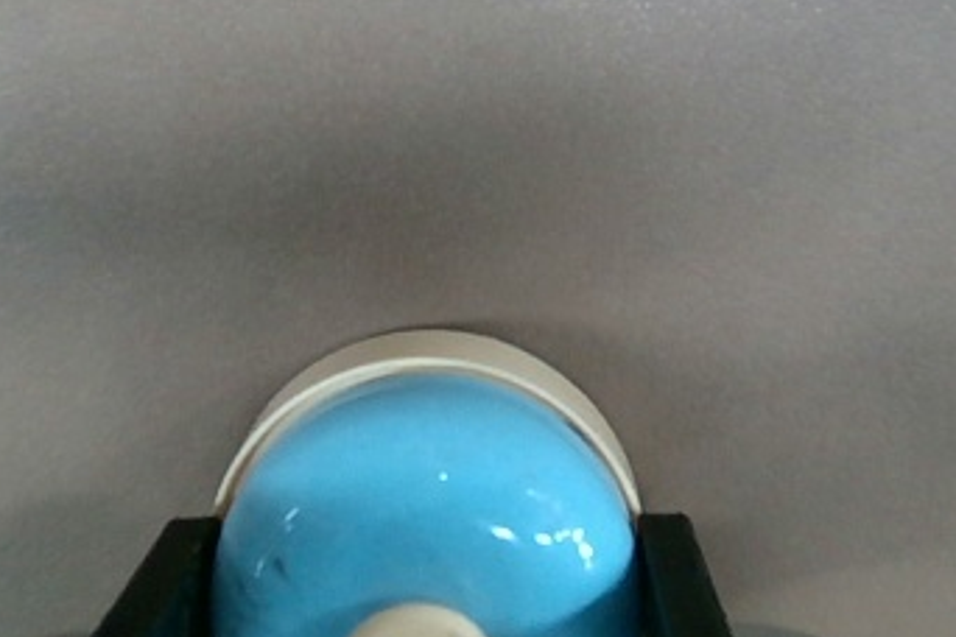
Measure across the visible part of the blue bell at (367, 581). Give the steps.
Real size: about 5.2 cm
Edge pixels: (213, 581), (635, 581)
Size in pixels = 635 - 213 = 422 px
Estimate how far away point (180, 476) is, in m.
0.168
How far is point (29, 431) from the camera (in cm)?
16.8
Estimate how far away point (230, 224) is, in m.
0.161
